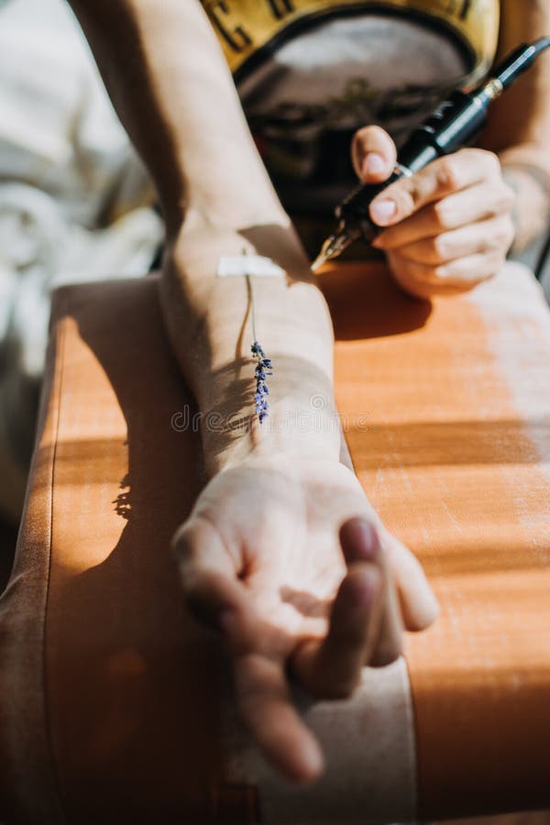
**What's the distance to the lavender sprig @ [261, 360] from the camera position? Report lengths in mm. Leave out the unit.**
524

**the depth at point [187, 17]? Report lengths in mm. Leave out the unit.**
624

**Checking: how far is the lavender sprig @ [261, 360] from point [364, 286]? Report lengths in mm. Leave out the unit.**
141

**Which of point [364, 286] and point [498, 689] is at the front, depth-wise?**
point [498, 689]

**How long would a straight line from point [187, 17] to point [498, 689] be? Report lengths in mm. Leave out the unit.**
445

**From where this photo was taken, how far away is point [313, 621]? Report lengths in mm. Leave out the unit.**
395

